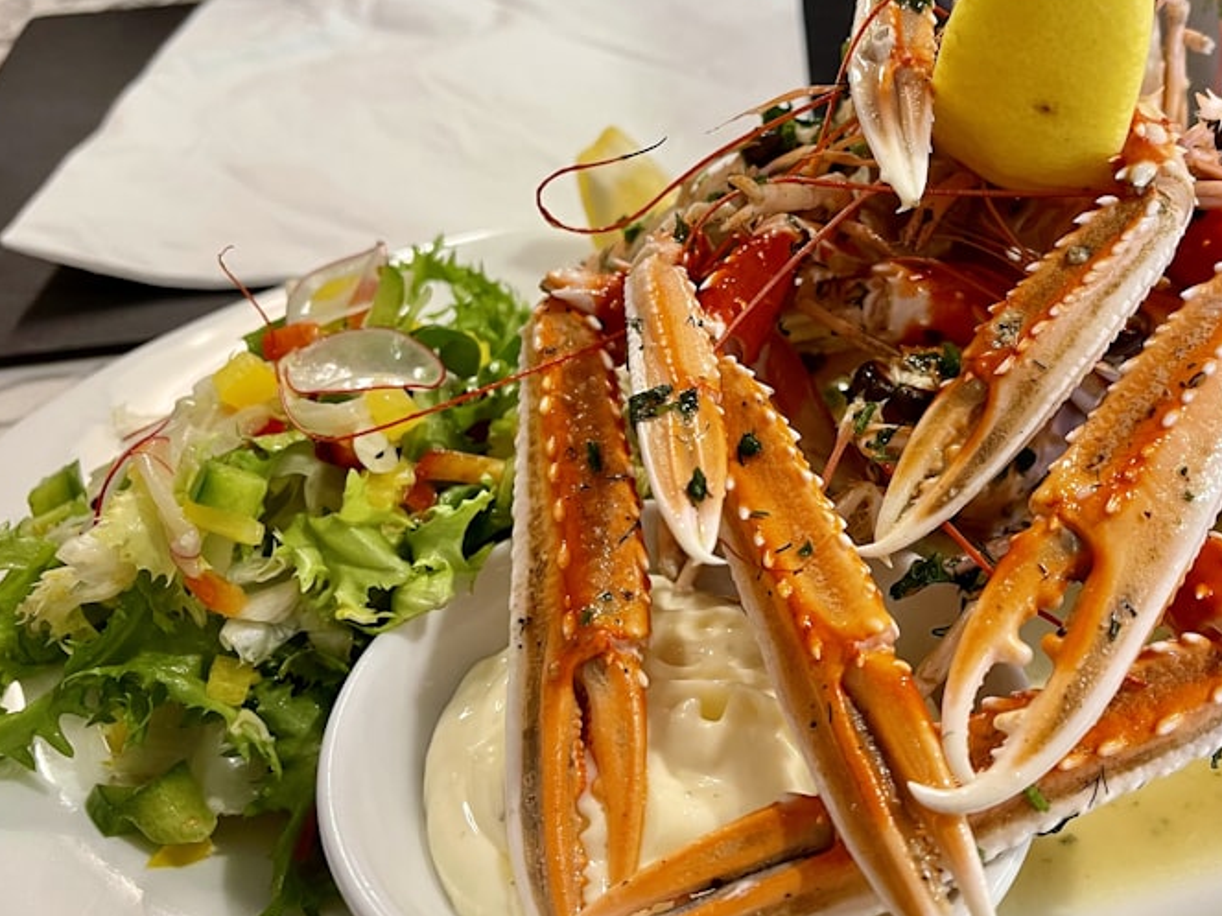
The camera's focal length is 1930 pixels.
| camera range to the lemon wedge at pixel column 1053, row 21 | 12.4 in |
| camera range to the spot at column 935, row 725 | 11.7 in |
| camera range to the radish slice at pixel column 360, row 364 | 15.7 in |
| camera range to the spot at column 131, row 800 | 13.5 in |
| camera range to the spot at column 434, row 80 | 22.4 in |
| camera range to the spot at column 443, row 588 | 14.2 in |
